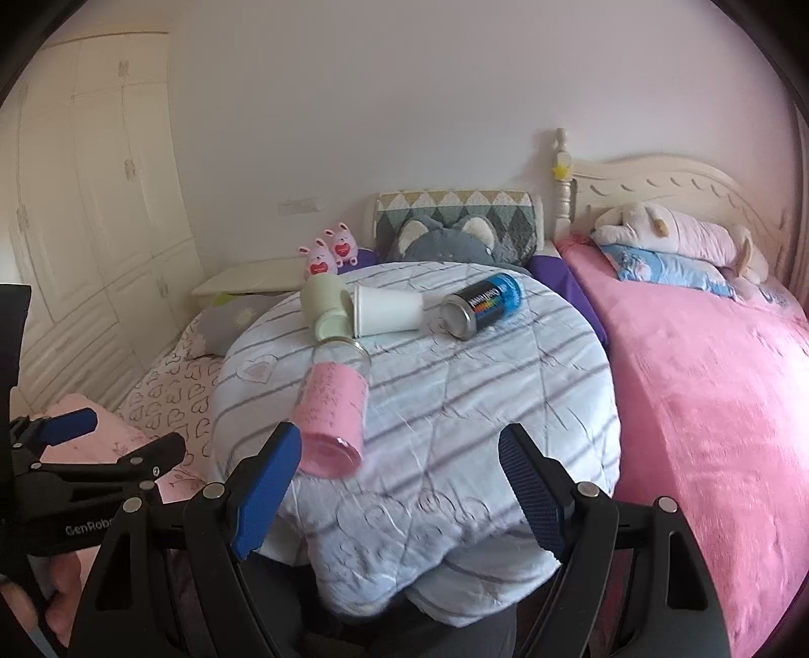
Does the white cup at (380, 309) miss out on being the less distant of it and the plush dog at (653, 227) from the lens?
no
In this photo, which way should my eyes move to go from the plush dog at (653, 227) to the white cup at (380, 309), right or left?
left
Which way should the plush dog at (653, 227) slide to reach the nearer side edge of the photo, right or left?
right
